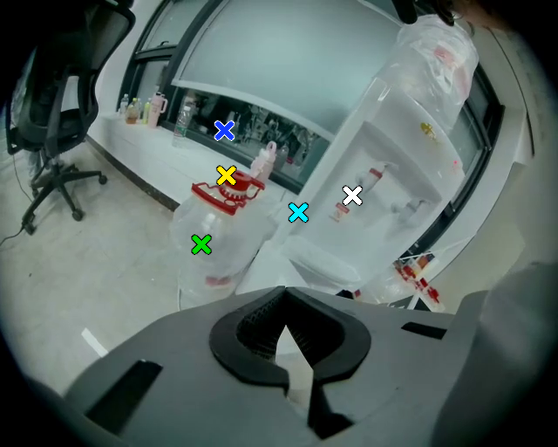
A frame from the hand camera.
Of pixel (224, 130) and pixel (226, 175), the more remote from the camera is pixel (224, 130).
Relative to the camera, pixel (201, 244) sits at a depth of 28 centimetres.
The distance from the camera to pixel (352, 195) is 26 centimetres.
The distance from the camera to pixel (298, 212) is 28 centimetres.
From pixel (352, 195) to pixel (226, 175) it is 28 centimetres.
